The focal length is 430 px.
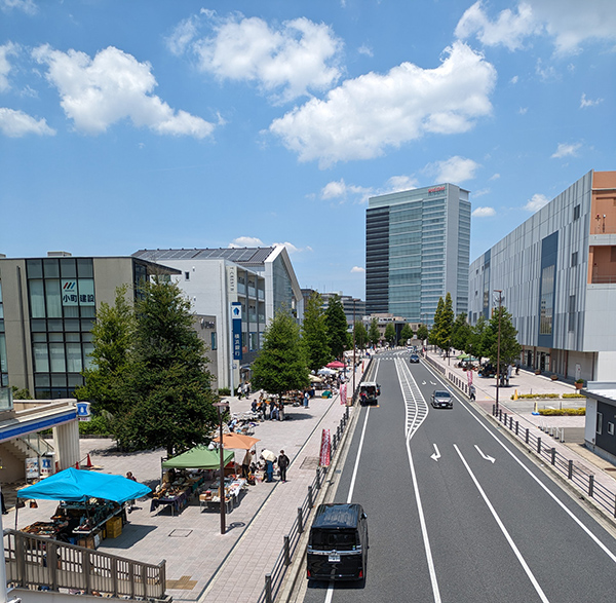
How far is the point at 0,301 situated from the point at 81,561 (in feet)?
86.8

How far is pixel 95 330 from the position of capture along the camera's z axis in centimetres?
2373

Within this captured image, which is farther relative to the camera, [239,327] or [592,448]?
[239,327]

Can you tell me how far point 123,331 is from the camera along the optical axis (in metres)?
24.1

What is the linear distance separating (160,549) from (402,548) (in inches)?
286

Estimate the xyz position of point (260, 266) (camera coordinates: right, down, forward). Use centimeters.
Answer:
(-632, -462, 5712)

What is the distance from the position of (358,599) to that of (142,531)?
7.72 metres

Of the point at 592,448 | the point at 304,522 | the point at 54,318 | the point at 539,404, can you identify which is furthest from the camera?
the point at 539,404

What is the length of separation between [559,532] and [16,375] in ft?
105

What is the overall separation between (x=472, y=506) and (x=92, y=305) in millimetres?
25548

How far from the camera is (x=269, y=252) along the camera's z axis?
60906 mm

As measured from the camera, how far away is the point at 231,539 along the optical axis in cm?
1345

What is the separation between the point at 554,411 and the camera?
33.7 metres

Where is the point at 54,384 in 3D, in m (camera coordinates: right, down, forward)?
(-17.42, 5.73, 29.72)

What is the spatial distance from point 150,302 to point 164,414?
487cm

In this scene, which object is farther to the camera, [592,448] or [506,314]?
[506,314]

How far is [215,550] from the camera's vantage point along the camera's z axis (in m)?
12.8

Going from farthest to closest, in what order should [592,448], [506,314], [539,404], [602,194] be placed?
[506,314] > [602,194] > [539,404] > [592,448]

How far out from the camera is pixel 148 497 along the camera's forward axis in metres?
17.6

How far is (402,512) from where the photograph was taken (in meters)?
15.6

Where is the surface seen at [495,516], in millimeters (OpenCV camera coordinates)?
(6593, 7550, 15188)

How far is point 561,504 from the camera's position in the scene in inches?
642
